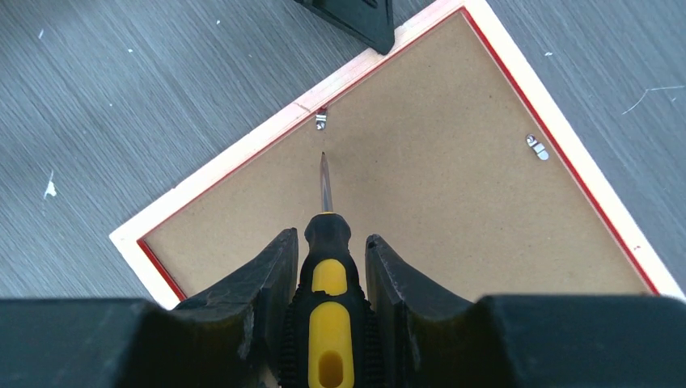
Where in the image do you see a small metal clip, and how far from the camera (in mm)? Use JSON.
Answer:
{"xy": [321, 121], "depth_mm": 273}

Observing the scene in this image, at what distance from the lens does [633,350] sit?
0.101 ft

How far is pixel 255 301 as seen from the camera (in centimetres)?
7.9

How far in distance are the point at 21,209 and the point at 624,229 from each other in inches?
18.94

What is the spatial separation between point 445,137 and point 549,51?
0.374 feet

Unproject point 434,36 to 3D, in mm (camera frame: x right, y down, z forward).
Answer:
(75, -126, 270)

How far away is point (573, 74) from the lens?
0.283 m

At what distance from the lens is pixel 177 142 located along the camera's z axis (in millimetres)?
277

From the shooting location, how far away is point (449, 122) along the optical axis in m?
0.274

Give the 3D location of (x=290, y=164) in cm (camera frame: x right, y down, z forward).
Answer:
(-3.8, -2.7, 27.4)

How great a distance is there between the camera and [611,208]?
0.901 feet

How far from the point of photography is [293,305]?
0.116 meters

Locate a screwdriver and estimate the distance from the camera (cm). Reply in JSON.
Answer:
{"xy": [328, 267], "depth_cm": 12.2}

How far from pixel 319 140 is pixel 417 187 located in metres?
0.085

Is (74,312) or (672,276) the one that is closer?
(74,312)

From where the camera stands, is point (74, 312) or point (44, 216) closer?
point (74, 312)

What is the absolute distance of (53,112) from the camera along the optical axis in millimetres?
274

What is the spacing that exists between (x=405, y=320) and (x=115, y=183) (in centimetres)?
28.6
